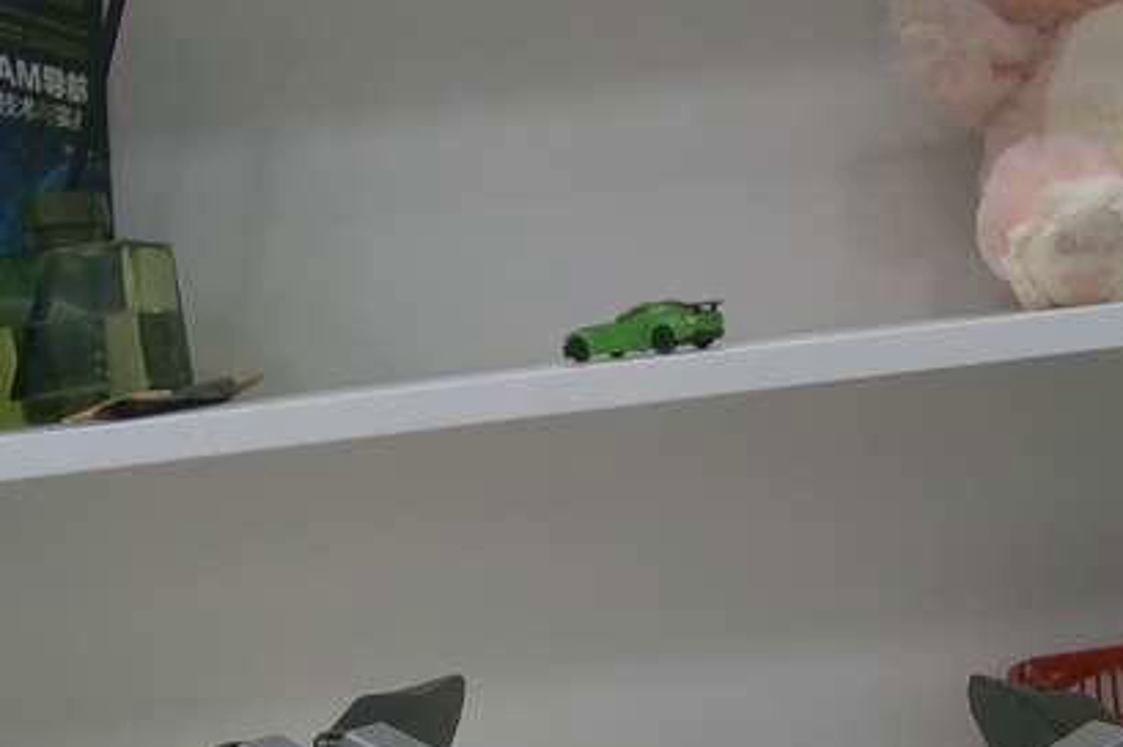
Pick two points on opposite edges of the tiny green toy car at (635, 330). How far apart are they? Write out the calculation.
Actual size ≈ 7.6 cm
Edge pixels: (570, 337), (723, 321)
Size in the image = √((723 - 570)² + (337 - 321)²) = 154 px
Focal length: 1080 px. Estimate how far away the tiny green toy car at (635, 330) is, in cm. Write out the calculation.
Depth = focal length · actual size / size in the image = 1080 · 7.6 / 154 = 53.3 cm
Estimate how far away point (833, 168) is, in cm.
67.7
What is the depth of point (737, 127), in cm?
67.3
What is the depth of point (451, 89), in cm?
66.5
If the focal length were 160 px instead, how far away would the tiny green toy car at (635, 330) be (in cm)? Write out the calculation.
Depth = focal length · actual size / size in the image = 160 · 7.6 / 154 = 7.9 cm
